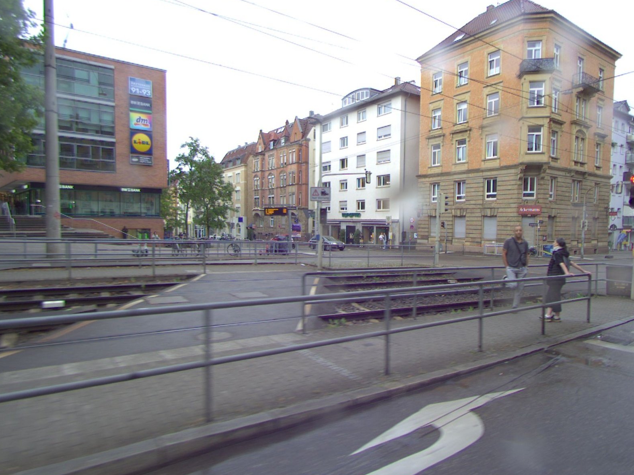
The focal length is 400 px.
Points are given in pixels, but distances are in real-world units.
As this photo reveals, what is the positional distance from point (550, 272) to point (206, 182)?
47.7 metres

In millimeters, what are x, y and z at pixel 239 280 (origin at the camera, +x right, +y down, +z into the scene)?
(-2139, 1142, 10982)

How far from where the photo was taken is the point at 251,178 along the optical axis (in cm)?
7592

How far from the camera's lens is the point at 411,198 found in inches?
1839

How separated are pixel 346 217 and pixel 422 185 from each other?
13.4 meters

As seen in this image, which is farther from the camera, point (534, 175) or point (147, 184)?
point (147, 184)

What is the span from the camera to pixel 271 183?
7154 centimetres

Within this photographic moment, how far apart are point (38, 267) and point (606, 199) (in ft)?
196

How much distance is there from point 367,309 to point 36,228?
2741 centimetres

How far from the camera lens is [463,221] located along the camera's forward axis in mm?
38192

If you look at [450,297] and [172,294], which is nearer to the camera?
[172,294]

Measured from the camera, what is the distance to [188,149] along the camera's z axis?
1946 inches

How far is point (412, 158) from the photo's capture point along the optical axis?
46.6 meters

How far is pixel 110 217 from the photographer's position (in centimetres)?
3945

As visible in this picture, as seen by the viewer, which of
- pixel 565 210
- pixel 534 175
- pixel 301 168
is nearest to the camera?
pixel 534 175

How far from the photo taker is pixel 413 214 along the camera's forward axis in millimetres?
47040

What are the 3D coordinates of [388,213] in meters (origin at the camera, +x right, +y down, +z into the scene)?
(8.30, -2.66, 45.61)

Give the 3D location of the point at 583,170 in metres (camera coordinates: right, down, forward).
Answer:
(25.49, -6.17, 37.25)

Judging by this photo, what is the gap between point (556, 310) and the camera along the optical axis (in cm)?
783

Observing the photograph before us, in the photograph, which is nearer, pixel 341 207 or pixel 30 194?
pixel 30 194

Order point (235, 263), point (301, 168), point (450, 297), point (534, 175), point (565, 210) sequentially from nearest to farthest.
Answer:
point (450, 297), point (235, 263), point (534, 175), point (565, 210), point (301, 168)

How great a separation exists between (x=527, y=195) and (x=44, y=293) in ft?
115

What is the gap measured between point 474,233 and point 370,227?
59.5 feet
